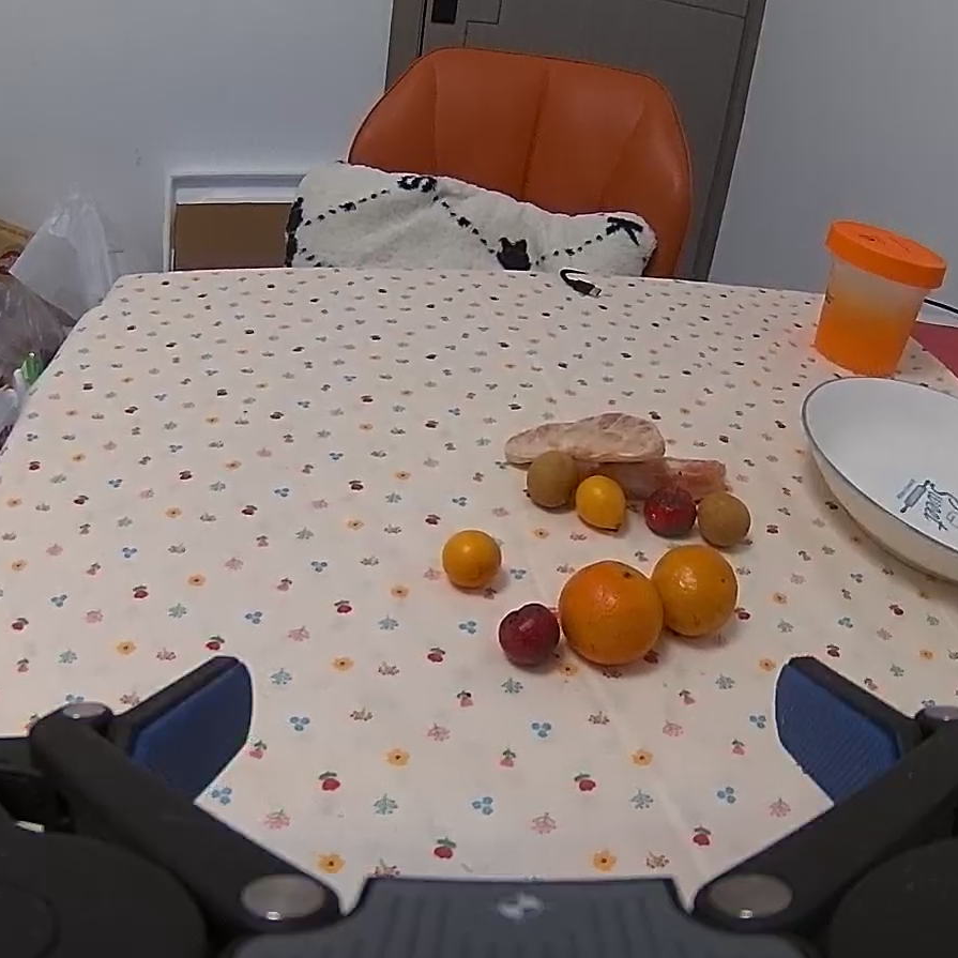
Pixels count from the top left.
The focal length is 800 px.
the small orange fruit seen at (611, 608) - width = 4 cm
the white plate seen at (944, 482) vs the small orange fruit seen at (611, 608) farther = The white plate
